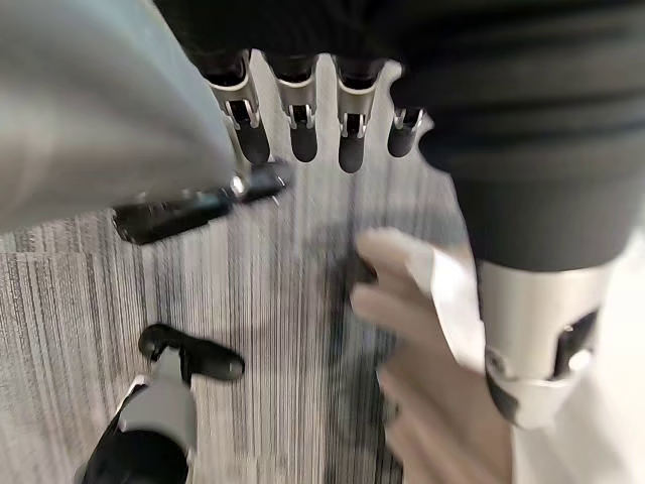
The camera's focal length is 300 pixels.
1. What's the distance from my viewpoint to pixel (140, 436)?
about 30.6 centimetres
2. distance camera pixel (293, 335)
about 65.9 centimetres
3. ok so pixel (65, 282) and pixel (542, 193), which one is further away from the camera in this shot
pixel (65, 282)
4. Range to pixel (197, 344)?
about 58.8 centimetres
